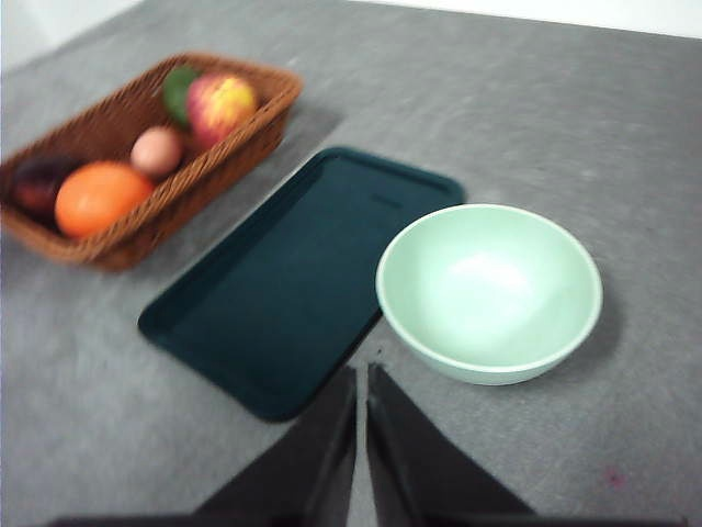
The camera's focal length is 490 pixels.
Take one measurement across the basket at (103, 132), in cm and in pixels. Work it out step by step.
Physical size ≈ 28.9 cm
Edges: (22, 242), (291, 72)
Size in pixels = sqrt((291 - 22)^2 + (242 - 72)^2) = 318 px
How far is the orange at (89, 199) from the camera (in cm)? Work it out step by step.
Physical size ≈ 7.6 cm
Edges: (58, 223), (133, 168)
Size in pixels = sqrt((133 - 58)^2 + (223 - 168)^2) = 93 px
Depth = focal length * physical size / size in pixels = 490 * 7.6 / 93 = 40.0 cm
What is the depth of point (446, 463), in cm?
7.9
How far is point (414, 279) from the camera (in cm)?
36.9
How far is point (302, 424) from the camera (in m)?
0.09
